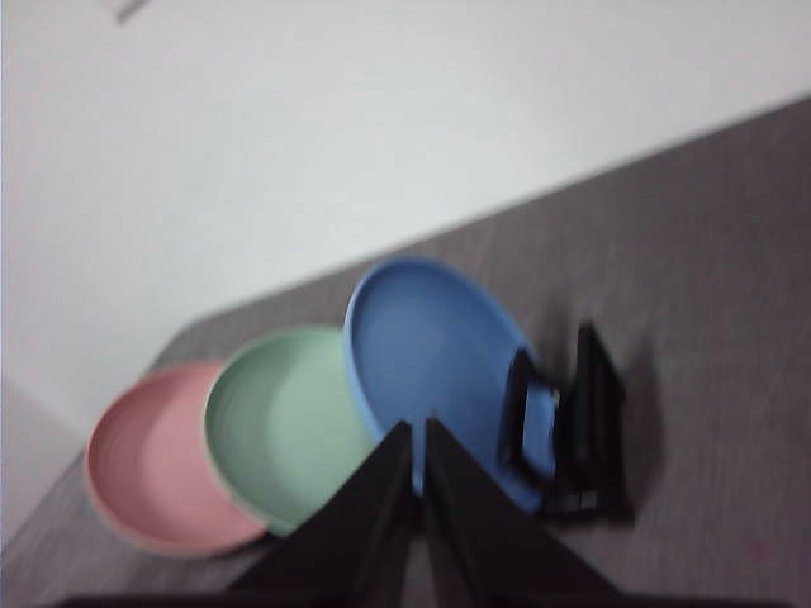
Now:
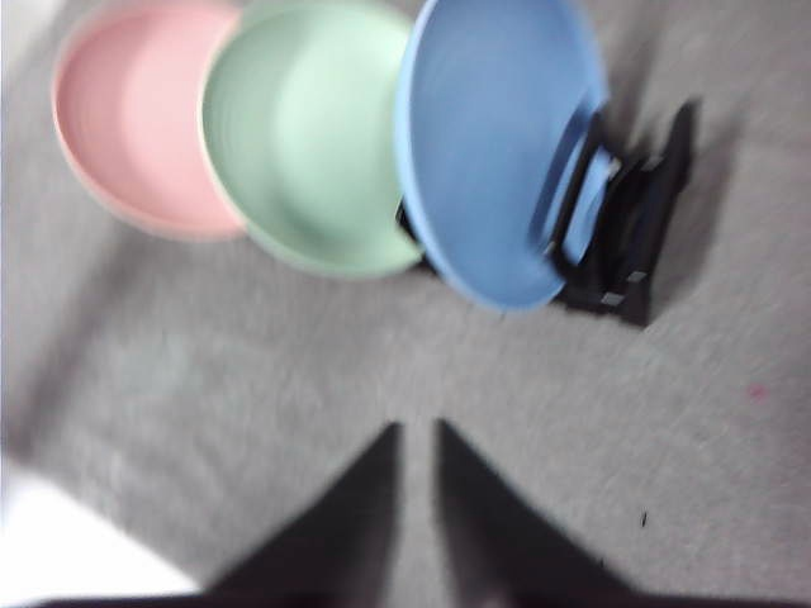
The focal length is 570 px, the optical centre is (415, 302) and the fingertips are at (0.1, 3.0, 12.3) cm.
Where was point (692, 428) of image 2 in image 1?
out of view
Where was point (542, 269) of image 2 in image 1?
[515, 483]
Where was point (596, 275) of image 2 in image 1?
[565, 477]
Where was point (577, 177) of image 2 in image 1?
[517, 396]
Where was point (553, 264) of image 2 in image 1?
[522, 476]
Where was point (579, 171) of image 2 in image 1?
[517, 392]
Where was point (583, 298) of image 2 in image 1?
[564, 506]
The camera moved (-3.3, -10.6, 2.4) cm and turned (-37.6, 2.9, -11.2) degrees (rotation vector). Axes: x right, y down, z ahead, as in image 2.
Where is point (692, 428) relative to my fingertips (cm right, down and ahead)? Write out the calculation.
Match in image 1: out of view, so can't triangulate
Depth by eye: about 33.5 cm
Right of the camera: about 16.1 cm
Down from the camera: about 7.4 cm
From the fingertips = (right, down, depth) - fingertips = (16.1, 7.4, 33.5) - (0.1, 3.0, 12.3) = (16.0, 4.4, 21.2) cm
Would closing now pinch that exact spot? no
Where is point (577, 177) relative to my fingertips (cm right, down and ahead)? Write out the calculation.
Match in image 1: (517, 396)
Lens distortion: small
Corrected for the turn = (517, 396) rotated by (37.6, -2.9, 11.2) degrees = (514, 18)
Disparity in y = 18 - 177 = -159 px
Pixels from centre = 18 - 302 = -284 px
Depth = (focal length * move down - pixels from centre * move ahead) / disparity = (570 * (-10.6) - (-284) * 2.4) / (-159) = (-6042 - (-681.6)) / (-159) = -5360.4 / (-159) = 33.7 cm
Right of the camera = (x - centre x) * depth / focal length = (577 - 415) * 33.7 / 570 = 9.6 cm
Down from the camera = (y - centre y) * depth / focal length = (177 - 302) * 33.7 / 570 = -7.4 cm
From the fingertips = (right, down, depth) - fingertips = (9.6, -7.4, 33.7) - (0.1, 3.0, 12.3) = (9.5, -10.4, 21.4) cm
Would closing now pinch that exact spot? no
